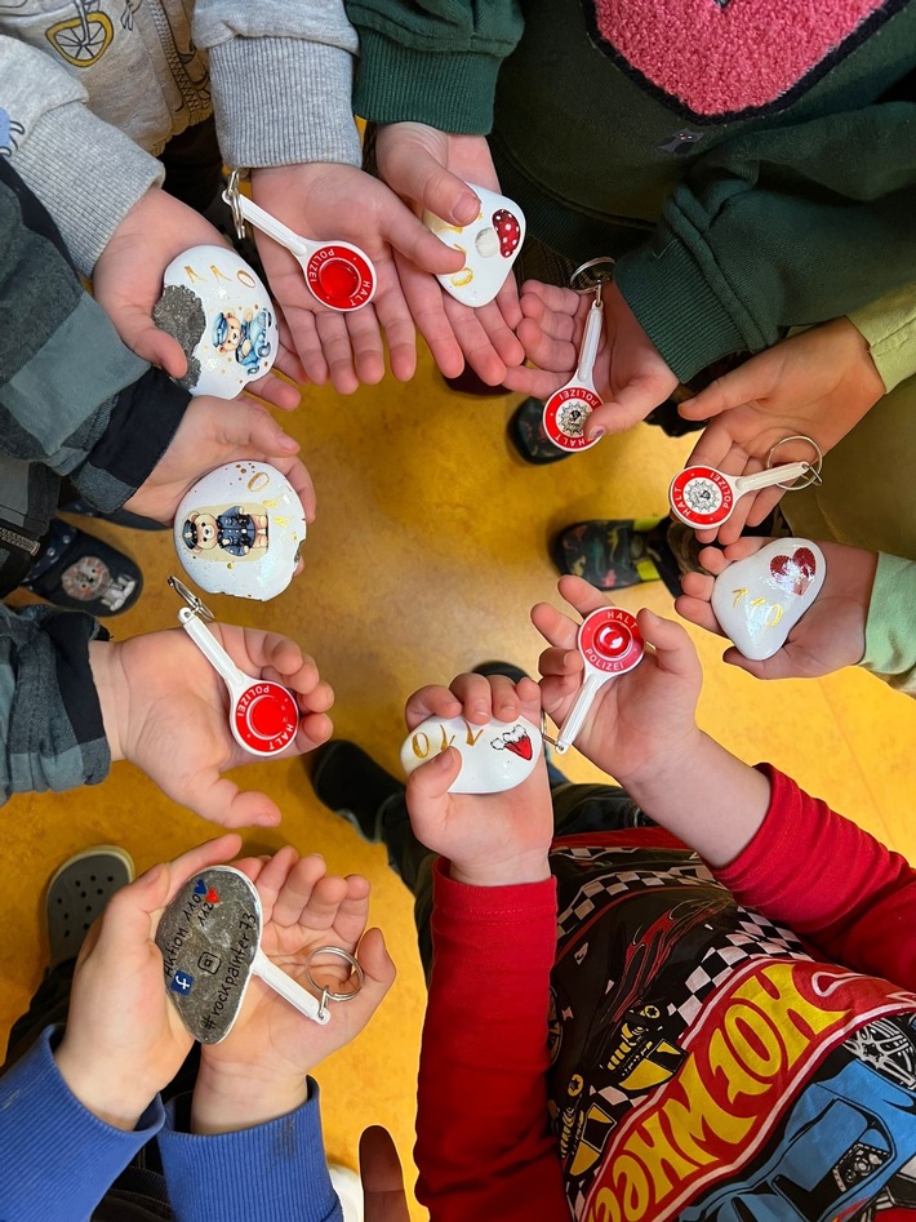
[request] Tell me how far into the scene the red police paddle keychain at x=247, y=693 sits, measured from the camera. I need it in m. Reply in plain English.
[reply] As far as I can tell, the red police paddle keychain at x=247, y=693 is 0.572 m from the camera.
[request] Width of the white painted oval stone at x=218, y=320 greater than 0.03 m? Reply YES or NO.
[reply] YES
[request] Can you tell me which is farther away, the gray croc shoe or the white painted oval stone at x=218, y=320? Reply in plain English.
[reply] Given the gray croc shoe and the white painted oval stone at x=218, y=320, the farther one from the lens is the gray croc shoe.
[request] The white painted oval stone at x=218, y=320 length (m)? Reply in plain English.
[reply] A ruler laid along the white painted oval stone at x=218, y=320 would read about 0.070 m.
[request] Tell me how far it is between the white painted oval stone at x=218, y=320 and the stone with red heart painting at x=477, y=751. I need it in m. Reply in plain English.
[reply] The stone with red heart painting at x=477, y=751 lies at a distance from the white painted oval stone at x=218, y=320 of about 0.234 m.
